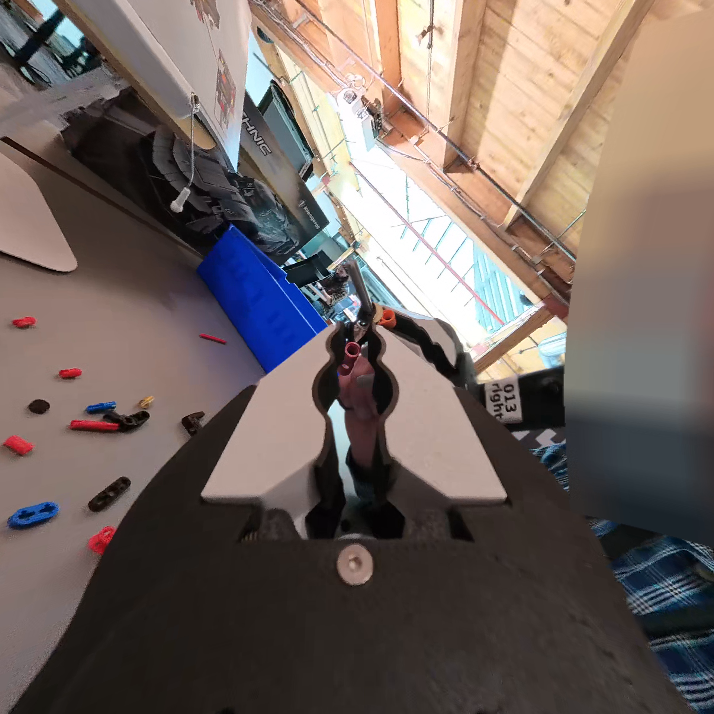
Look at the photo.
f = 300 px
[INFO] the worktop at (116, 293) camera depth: 293 millimetres
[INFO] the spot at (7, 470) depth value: 136 millimetres
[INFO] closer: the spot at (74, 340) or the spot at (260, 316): the spot at (74, 340)
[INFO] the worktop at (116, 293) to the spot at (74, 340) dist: 98 millimetres
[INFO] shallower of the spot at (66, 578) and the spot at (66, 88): the spot at (66, 578)
